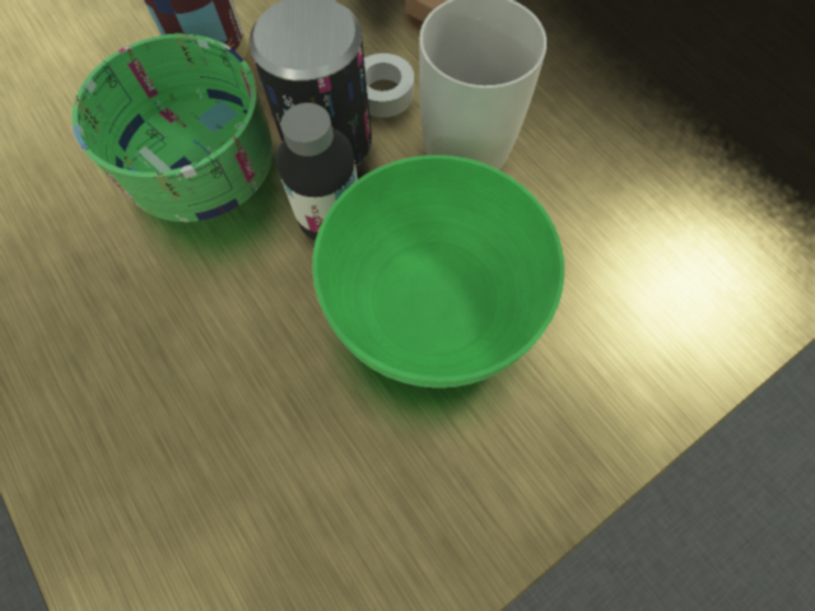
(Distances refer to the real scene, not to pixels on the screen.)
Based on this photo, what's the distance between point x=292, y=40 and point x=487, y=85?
About 5.1 inches.

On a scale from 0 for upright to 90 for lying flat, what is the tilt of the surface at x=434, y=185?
About 16 deg.

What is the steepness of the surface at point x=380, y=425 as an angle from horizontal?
About 0 deg.

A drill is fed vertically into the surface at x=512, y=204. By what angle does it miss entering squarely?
About 81 deg.

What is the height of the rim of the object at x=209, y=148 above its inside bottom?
About 2.4 inches.

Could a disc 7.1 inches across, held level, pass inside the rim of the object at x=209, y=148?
No.

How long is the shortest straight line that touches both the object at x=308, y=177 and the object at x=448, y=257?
About 0.3 inches.

